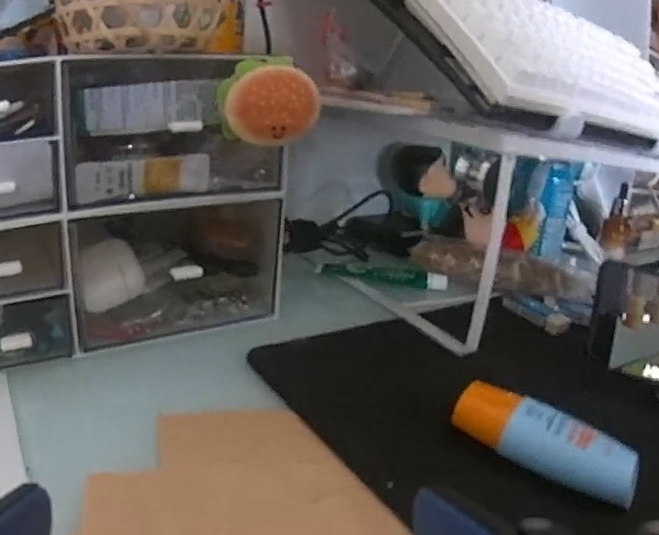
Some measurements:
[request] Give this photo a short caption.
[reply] Cluttered desk with drawers and a stand
[request] quick q: pixel (x=467, y=517) under 2.3 inches from the cam?
[reply] No
[request] How far apart are the white keyboard at pixel (x=541, y=46) and the orange cap at pixel (x=487, y=413) in real space, point to point?
[reply] 10.0 inches
[request] closest to cam between pixel (x=360, y=197) and the black desk mat at pixel (x=387, y=396)?
[reply] The black desk mat at pixel (x=387, y=396)
[request] How much farther into the scene does the white keyboard at pixel (x=541, y=46) lie than the orange cap at pixel (x=487, y=413)?
[reply] 3.1 inches
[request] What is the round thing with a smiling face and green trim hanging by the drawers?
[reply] A toy burger
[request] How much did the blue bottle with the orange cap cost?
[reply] Can't tell from the photo
